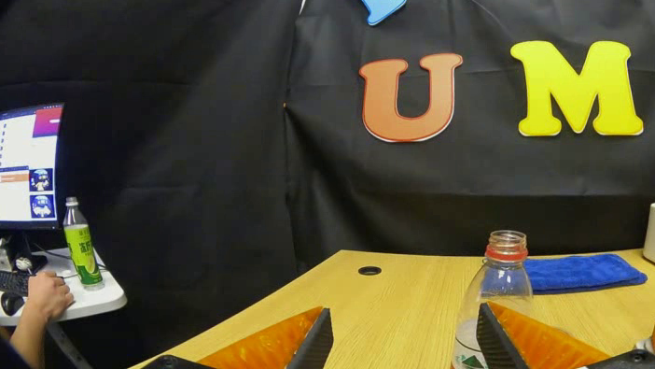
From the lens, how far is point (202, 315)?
78.9 centimetres

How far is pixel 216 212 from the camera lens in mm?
841

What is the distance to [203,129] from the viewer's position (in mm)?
817

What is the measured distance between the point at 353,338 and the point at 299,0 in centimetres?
123.0

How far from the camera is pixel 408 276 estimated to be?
62.0 cm

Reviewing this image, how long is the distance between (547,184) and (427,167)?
320 mm

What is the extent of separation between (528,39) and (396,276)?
2.558ft

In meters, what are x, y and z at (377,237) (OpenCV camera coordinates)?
(0.146, 0.182, 0.875)

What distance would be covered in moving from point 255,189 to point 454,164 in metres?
0.590

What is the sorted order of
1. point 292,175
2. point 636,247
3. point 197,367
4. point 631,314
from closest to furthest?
point 197,367
point 631,314
point 636,247
point 292,175

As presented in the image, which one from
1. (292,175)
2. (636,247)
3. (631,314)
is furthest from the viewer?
(292,175)

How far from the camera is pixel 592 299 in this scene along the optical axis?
0.338 meters

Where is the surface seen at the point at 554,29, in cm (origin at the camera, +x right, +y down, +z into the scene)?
(56.7, -49.4, 52.3)

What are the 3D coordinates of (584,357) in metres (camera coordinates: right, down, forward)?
(0.085, 0.073, 0.059)

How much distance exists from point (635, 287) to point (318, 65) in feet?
3.659

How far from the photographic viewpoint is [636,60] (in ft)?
1.258

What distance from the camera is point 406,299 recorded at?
0.506 metres

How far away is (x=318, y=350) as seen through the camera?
0.382 feet

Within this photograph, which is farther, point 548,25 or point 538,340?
point 548,25

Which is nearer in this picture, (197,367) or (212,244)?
(197,367)

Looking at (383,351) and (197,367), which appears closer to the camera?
(197,367)

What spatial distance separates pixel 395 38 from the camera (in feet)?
2.706

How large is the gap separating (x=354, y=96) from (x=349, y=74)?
3.77 inches
